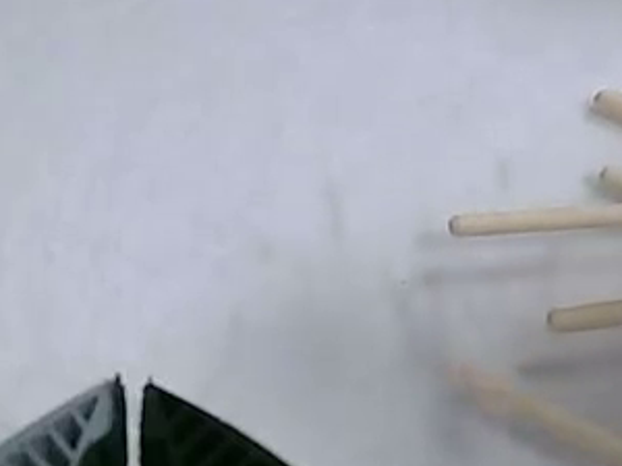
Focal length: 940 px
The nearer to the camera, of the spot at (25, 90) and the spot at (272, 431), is the spot at (272, 431).
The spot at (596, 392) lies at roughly 21 centimeters from the camera.
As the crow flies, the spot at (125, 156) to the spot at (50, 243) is 3 centimeters.
